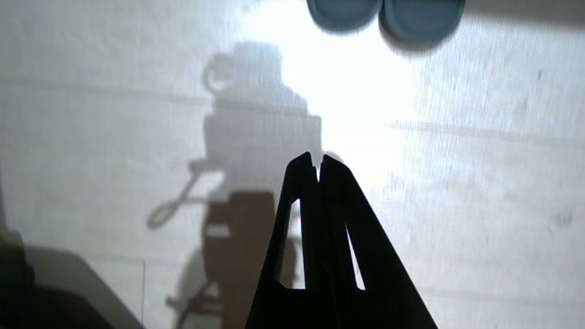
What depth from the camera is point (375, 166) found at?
0.451m

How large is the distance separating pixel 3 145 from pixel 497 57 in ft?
1.834

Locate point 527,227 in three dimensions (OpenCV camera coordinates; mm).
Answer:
(277, 74, 463)

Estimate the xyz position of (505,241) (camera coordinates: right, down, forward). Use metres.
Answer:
(0.254, 0.092, 0.466)

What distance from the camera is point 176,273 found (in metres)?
0.469

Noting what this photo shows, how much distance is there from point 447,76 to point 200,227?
1.068 ft

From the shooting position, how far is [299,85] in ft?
1.427

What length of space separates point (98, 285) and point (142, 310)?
2.42 inches

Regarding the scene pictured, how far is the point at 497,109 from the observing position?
0.441 meters

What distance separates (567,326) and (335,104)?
1.317 feet

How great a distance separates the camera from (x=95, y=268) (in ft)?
1.530

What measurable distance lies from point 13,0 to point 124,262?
1.015 ft

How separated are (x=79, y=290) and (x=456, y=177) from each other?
0.469 m

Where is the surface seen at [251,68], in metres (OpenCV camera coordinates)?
(-0.044, -0.103, 0.432)

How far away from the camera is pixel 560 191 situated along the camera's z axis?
0.456 m

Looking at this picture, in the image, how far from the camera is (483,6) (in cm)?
42.2

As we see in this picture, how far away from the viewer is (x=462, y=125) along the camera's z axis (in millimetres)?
444

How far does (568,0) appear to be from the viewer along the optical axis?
42.2cm
